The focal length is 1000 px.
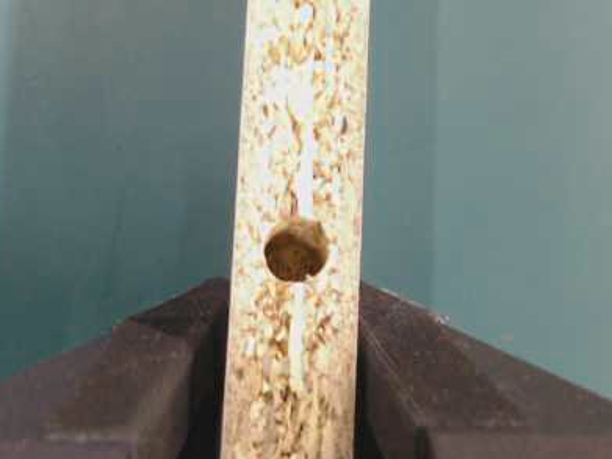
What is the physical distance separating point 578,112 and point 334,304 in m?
0.080

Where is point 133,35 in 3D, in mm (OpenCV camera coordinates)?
(-30, -34, 174)

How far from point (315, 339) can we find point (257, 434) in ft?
0.042

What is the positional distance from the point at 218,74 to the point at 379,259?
43 millimetres

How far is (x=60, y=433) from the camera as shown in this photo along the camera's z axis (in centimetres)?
8.9

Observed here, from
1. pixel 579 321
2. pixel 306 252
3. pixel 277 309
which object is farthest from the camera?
pixel 579 321

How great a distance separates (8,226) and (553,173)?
94mm

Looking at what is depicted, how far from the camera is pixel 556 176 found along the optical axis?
0.176 metres

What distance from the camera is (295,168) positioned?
0.119 metres

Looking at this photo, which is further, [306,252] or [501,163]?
[501,163]

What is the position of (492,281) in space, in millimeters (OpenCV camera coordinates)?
(32, 9, 171)

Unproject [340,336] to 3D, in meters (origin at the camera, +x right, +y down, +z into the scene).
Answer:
(0.004, 0.012, 0.116)

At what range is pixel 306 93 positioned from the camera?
12.1 centimetres

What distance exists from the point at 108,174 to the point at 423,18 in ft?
0.204

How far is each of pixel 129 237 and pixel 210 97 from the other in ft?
0.093

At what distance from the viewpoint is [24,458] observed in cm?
8.5

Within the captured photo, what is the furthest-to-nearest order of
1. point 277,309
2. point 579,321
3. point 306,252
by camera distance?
point 579,321 → point 306,252 → point 277,309

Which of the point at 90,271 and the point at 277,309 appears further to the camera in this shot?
the point at 90,271

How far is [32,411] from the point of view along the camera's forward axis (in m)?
0.095

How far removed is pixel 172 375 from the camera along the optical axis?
10.9 centimetres

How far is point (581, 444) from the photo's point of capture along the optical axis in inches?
3.52

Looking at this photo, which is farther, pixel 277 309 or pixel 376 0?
pixel 376 0

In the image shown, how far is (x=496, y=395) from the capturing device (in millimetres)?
102
